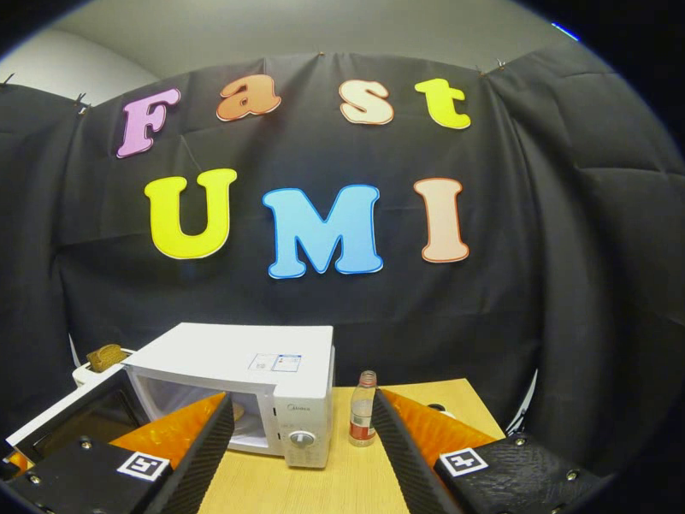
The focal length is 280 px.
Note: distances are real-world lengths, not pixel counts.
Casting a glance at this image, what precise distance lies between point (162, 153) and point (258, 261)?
568mm

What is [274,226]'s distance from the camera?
779 millimetres

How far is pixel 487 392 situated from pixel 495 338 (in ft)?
0.788

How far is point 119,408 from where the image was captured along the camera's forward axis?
0.297 m

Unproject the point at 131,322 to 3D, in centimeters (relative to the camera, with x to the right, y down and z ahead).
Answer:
(-72.8, 24.6, 72.1)

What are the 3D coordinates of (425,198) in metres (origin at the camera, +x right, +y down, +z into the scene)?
(0.260, -0.205, 0.809)

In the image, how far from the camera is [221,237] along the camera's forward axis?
761mm

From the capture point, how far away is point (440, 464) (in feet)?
0.208

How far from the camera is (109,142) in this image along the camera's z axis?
0.695m

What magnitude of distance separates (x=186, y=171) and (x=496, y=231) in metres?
1.032

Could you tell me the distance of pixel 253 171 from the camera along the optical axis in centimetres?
77.4

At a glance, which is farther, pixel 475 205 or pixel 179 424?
pixel 475 205

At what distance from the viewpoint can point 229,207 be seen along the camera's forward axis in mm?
767

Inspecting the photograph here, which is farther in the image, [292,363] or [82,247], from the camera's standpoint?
[82,247]

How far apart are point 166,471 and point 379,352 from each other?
0.804 m

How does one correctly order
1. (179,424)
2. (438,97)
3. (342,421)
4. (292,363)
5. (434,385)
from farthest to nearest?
(438,97)
(434,385)
(342,421)
(292,363)
(179,424)

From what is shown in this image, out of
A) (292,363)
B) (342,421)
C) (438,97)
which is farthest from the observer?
(438,97)

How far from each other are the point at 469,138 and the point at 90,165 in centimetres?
143.9

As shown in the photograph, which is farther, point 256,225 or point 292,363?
point 256,225

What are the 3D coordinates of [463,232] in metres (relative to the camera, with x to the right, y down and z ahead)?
(0.386, -0.095, 0.809)

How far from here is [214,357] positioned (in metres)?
0.429

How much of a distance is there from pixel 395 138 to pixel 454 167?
21.6 centimetres

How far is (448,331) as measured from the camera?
79.5 centimetres
